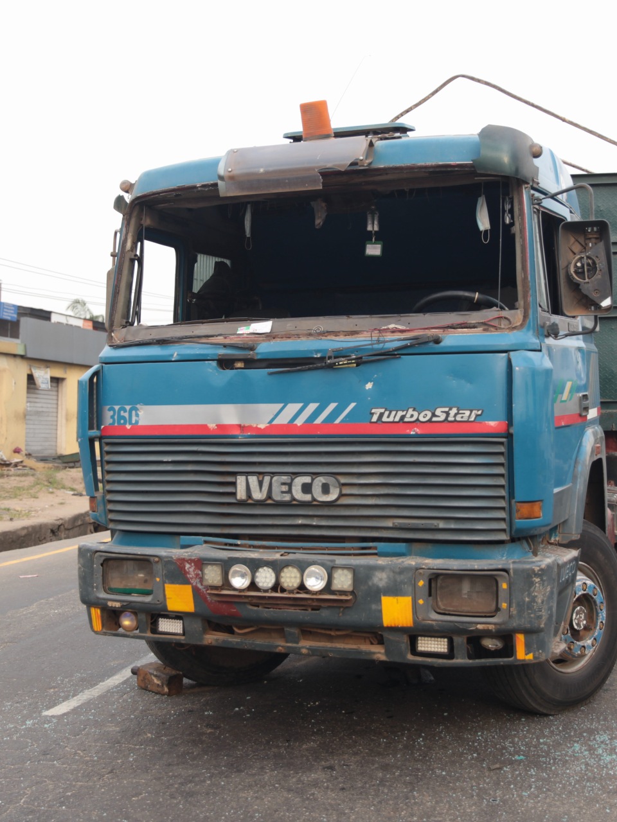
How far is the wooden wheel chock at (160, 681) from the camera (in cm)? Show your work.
Edge pixels: (131, 670), (182, 684)
Physical span: about 29.1 cm
Apparent span = sqrt((182 - 131)^2 + (684 - 670)^2) = 53 px
Focal length: about 910 px
Depth = focal length * physical span / apparent span = 910 * 29.1 / 53 = 499.6 cm
